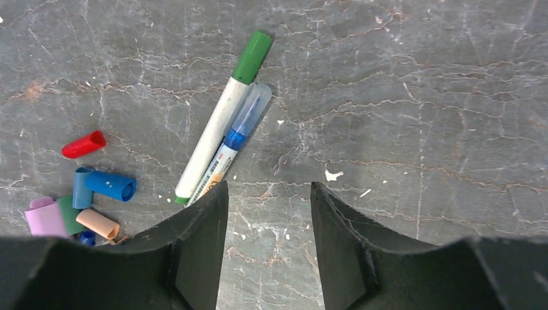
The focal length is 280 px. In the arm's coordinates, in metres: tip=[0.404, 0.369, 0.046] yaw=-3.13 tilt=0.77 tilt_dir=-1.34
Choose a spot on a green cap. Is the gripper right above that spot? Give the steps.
Green cap: pixel (254, 54)
Going straight down, the gripper lands at: (280, 175)
Offset right in the image ≈ -0.013 m
Offset up in the image ≈ 0.072 m
Image right, in the arm's axes = (cos(yaw), sin(yaw)) = (cos(-3.13), sin(-3.13)) = (-1.000, -0.012)
Image up, in the arm's axes = (-sin(yaw), cos(yaw)) = (0.012, -1.000)
Move = offset right × image right + offset up × image up = -0.013 × (-1.000, -0.012) + 0.072 × (0.012, -1.000) = (0.014, -0.072) m
Target = tip + move = (0.404, 0.369) + (0.014, -0.072) = (0.418, 0.297) m
Distance to move = √(0.014² + (-0.072)²) = 0.073 m
Lined up (within 0.02 m)? 0.073 ≥ 0.02, so no
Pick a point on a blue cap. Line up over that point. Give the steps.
Blue cap: pixel (113, 185)
Going straight down, the gripper lands at: (280, 175)
Offset right in the image ≈ -0.117 m
Offset up in the image ≈ -0.011 m
Image right, in the arm's axes = (cos(yaw), sin(yaw)) = (cos(-3.13), sin(-3.13)) = (-1.000, -0.012)
Image up, in the arm's axes = (-sin(yaw), cos(yaw)) = (0.012, -1.000)
Move = offset right × image right + offset up × image up = -0.117 × (-1.000, -0.012) + (-0.011) × (0.012, -1.000) = (0.117, 0.012) m
Target = tip + move = (0.404, 0.369) + (0.117, 0.012) = (0.521, 0.381) m
Distance to move = √(0.117² + 0.012²) = 0.118 m
Already lined up (within 0.02 m)? 0.118 ≥ 0.02, so no
